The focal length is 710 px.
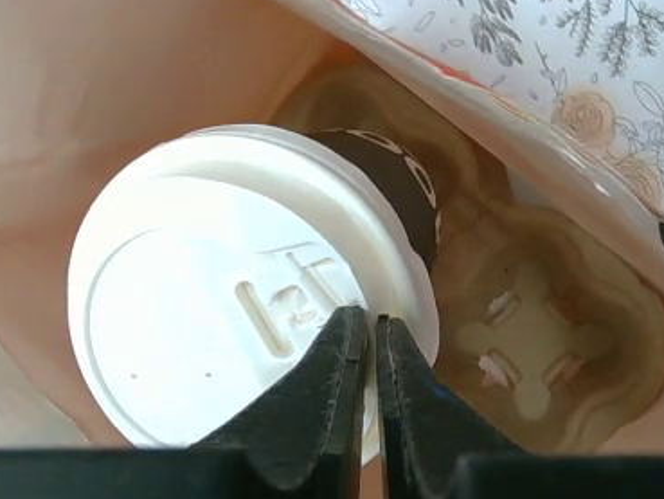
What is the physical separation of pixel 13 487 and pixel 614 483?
0.027 m

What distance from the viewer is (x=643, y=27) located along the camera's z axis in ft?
1.053

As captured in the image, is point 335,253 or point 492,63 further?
point 492,63

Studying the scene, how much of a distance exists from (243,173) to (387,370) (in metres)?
0.060

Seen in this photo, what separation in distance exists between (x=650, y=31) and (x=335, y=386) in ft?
0.959

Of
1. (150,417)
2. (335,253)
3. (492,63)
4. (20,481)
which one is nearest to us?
(20,481)

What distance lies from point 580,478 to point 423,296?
4.83 inches

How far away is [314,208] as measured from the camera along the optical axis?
0.482 feet

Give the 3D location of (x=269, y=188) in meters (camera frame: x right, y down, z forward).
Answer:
(-0.013, -0.013, 0.148)

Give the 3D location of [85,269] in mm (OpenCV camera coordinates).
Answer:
(-57, 5, 166)

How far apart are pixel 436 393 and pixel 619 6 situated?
290mm

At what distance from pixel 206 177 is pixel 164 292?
0.030 metres

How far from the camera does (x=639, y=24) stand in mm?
321

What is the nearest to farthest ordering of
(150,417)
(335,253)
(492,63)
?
(335,253) < (150,417) < (492,63)

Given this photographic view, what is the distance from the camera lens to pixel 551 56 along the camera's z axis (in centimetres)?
33.7

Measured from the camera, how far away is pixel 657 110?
1.066 feet

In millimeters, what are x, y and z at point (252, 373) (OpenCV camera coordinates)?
(-18, 28, 162)

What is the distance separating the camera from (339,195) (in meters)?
0.149

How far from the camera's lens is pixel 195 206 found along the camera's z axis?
152 mm

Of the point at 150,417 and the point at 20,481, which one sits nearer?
the point at 20,481

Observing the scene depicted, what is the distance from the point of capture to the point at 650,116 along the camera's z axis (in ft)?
1.070

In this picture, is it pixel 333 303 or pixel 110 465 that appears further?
pixel 333 303

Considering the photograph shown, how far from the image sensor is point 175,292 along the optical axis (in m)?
0.162
